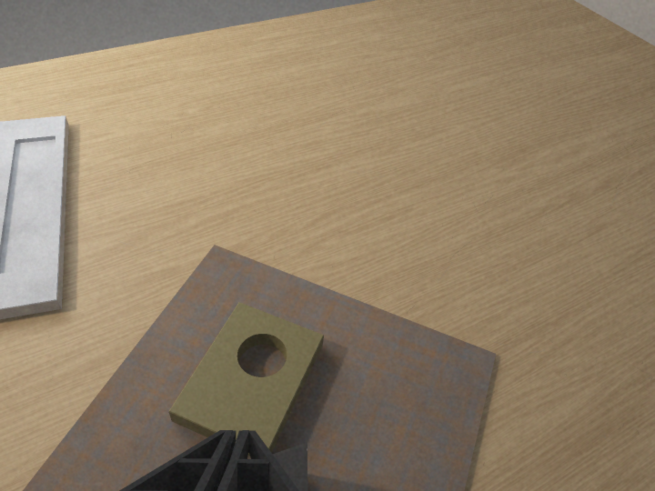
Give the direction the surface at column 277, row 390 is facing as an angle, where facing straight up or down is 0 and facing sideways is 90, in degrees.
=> 0
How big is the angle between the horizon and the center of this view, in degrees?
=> 48
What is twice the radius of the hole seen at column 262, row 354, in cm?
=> 2.9
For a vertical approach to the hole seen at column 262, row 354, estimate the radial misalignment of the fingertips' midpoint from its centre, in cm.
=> 11.1
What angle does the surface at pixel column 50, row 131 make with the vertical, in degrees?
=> 89
